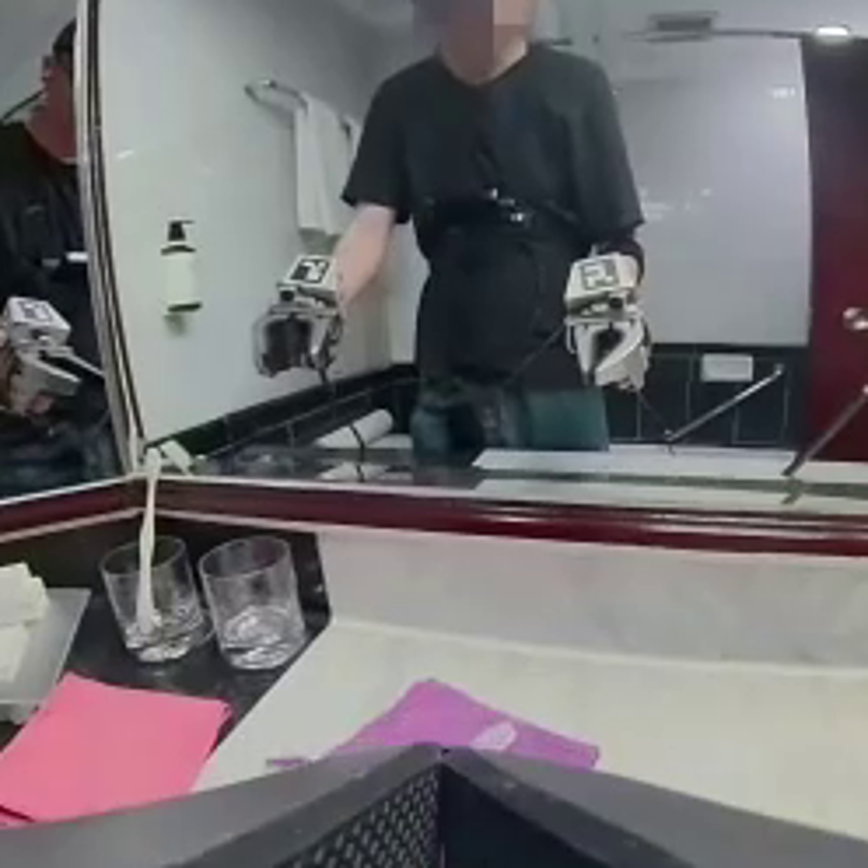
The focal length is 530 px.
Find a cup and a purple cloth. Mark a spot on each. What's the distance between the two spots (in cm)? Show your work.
Cup: pixel (250, 579), depth ~ 39.3 cm
Purple cloth: pixel (428, 719), depth ~ 34.0 cm
Offset in the image plane ~ 16.5 cm
Depth offset = 39.3 - 34.0 = 5.3 cm
Total distance = sqrt(offset in the image plane**2 + depth offset**2) = sqrt(16.5**2 + 5.3**2) = 17.3 cm
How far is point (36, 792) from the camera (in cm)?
26.3
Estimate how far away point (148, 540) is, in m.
0.457
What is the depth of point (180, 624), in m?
0.433
